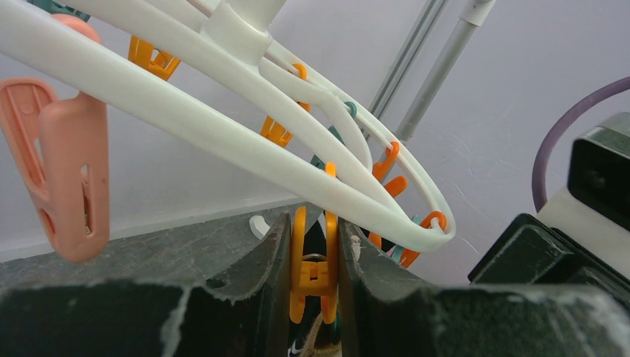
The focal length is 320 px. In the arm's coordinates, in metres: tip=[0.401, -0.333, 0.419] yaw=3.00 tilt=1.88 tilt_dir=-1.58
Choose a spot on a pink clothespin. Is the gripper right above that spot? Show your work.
Pink clothespin: pixel (66, 175)
Where the gripper would land: (315, 219)
Error right in the picture: about -0.090 m
Error up in the picture: about -0.030 m (measured in the arm's xy plane; from this camera angle, the point appears above the landing spot)
Picture right, in the arm's axes = (cos(yaw), sin(yaw)) = (cos(3.00), sin(3.00)) = (-0.990, 0.141)
Picture up, in the arm's axes = (-sin(yaw), cos(yaw)) = (-0.141, -0.990)
Move = error right * picture right + error up * picture up = -0.090 * (-0.990, 0.141) + (-0.030) * (-0.141, -0.990) = (0.093, 0.017) m
New position = tip + move = (0.401, -0.333) + (0.093, 0.017) = (0.494, -0.316) m
Length of the move = sqrt(0.093^2 + 0.017^2) = 0.095 m
Lined up (within 0.02 m)? 0.095 >= 0.02, so no
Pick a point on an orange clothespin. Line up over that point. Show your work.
Orange clothespin: pixel (313, 275)
Where the gripper would land: (315, 219)
Error right in the picture: about -0.001 m
Error up in the picture: about -0.034 m
Picture right, in the arm's axes = (cos(yaw), sin(yaw)) = (cos(3.00), sin(3.00)) = (-0.990, 0.141)
Picture up, in the arm's axes = (-sin(yaw), cos(yaw)) = (-0.141, -0.990)
Move = error right * picture right + error up * picture up = -0.001 * (-0.990, 0.141) + (-0.034) * (-0.141, -0.990) = (0.006, 0.034) m
New position = tip + move = (0.401, -0.333) + (0.006, 0.034) = (0.407, -0.299) m
Length of the move = sqrt(0.006^2 + 0.034^2) = 0.035 m
Lined up before moving (within 0.02 m)? 0.035 >= 0.02, so no
